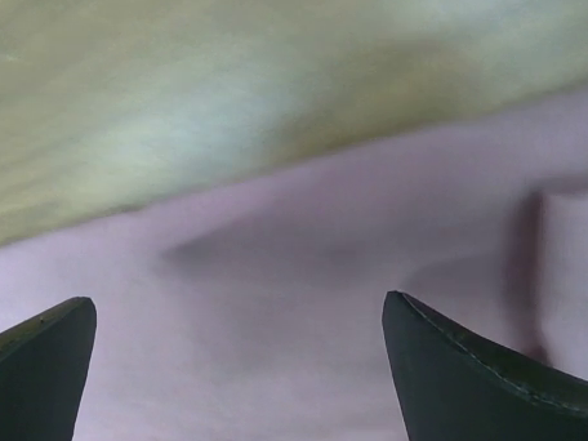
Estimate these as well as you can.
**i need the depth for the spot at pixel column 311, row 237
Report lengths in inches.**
6.7 inches

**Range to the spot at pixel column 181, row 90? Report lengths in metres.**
0.164 metres

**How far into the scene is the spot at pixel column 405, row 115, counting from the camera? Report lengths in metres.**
0.153 metres

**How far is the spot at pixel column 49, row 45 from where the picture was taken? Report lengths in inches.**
6.6 inches

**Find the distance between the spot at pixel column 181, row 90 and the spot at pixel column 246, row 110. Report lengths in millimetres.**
23 millimetres

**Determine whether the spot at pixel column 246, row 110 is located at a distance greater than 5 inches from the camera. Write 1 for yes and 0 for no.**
1

